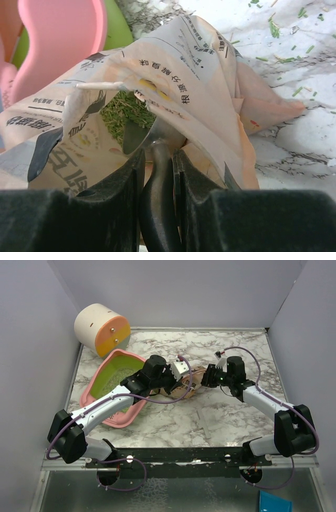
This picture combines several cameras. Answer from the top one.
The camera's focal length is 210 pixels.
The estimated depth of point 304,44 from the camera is 0.200 metres.
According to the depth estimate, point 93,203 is 0.044 metres from the camera.
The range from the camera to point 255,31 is 0.229 metres.
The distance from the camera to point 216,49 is 0.193 metres.
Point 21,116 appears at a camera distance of 0.156 metres.
